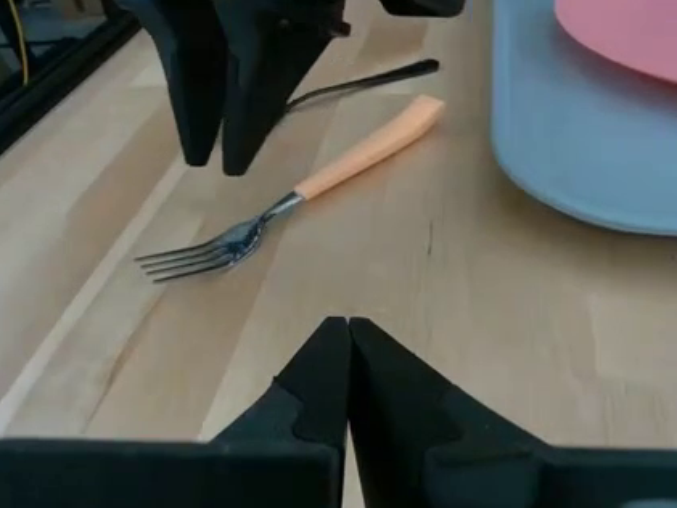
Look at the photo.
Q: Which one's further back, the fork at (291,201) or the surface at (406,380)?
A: fork at (291,201)
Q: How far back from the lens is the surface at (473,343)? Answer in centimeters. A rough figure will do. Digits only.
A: 21
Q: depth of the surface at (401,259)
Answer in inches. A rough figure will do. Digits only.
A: 10
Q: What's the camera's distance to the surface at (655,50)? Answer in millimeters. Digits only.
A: 352
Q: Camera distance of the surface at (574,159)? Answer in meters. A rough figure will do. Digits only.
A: 0.29
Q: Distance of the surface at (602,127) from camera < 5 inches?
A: No.
